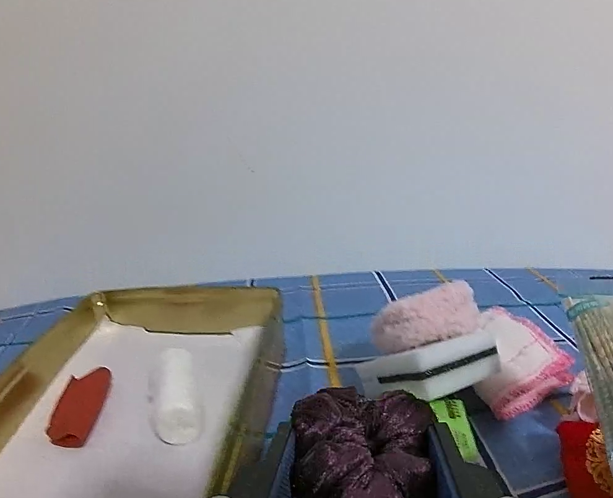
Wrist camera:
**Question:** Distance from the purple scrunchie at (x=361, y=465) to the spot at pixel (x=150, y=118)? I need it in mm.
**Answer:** 363 mm

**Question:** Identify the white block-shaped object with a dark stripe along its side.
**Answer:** It looks like a sponge.

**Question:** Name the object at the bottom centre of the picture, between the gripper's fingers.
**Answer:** It is a dark purple, bunched-up scrunchie.

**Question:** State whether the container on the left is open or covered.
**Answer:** It is open at the top.

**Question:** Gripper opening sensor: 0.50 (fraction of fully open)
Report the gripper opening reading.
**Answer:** 0.50 of fully open

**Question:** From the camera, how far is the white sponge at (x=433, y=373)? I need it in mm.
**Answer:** 179 mm

